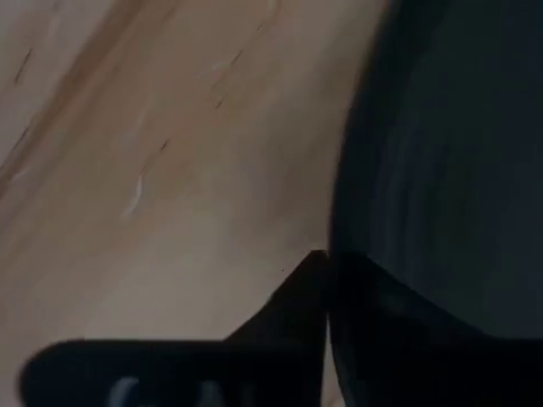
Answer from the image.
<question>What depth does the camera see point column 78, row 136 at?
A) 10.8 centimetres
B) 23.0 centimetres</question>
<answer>A</answer>
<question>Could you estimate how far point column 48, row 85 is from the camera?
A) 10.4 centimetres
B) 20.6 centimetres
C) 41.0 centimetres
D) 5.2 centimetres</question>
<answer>A</answer>
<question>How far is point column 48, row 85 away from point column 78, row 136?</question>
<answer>1.5 centimetres</answer>
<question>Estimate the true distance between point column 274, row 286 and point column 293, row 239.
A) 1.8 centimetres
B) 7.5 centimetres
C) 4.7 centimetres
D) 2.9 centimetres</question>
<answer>A</answer>
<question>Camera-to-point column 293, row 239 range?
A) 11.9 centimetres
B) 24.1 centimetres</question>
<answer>A</answer>
